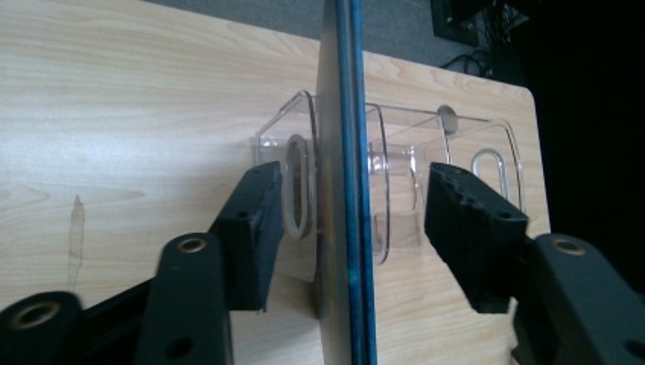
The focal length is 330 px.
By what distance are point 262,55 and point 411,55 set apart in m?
1.312

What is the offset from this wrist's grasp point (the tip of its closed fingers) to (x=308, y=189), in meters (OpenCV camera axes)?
(-0.020, 0.003, 0.128)

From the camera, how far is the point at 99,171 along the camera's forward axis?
0.297 meters

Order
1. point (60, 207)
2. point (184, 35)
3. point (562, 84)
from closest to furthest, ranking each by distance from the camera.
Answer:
point (60, 207), point (184, 35), point (562, 84)

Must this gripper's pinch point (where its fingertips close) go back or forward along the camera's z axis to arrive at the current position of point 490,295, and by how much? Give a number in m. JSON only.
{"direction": "back", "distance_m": 0.033}

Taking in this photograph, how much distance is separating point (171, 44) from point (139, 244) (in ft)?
0.665

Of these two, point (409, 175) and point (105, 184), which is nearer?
point (105, 184)

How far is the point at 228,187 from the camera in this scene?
0.349 meters

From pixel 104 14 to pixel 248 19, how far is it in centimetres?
92.5

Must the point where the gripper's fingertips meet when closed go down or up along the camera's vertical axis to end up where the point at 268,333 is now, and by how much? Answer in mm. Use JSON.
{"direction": "down", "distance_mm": 159}

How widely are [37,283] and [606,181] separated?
1265 mm

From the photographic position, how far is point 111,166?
30.2cm

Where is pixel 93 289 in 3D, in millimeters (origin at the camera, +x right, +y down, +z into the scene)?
(-199, 93, 285)

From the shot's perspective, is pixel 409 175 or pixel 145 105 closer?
pixel 145 105

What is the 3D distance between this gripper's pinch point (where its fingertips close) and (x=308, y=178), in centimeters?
13.1

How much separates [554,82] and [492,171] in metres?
0.952

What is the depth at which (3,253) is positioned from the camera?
0.260 meters

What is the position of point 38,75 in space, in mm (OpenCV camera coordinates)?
(-246, -93, 284)

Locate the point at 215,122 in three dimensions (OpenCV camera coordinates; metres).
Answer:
(-0.114, -0.064, 0.351)

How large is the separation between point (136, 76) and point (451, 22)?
174.7 cm

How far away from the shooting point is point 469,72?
1.661 m

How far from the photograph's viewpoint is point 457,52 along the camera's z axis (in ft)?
5.505

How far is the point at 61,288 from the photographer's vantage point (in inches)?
10.82

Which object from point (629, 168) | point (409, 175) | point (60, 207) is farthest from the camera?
point (629, 168)

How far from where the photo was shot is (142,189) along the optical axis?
0.311 meters

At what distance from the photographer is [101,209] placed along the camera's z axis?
0.294 m

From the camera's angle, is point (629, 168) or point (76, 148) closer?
point (76, 148)
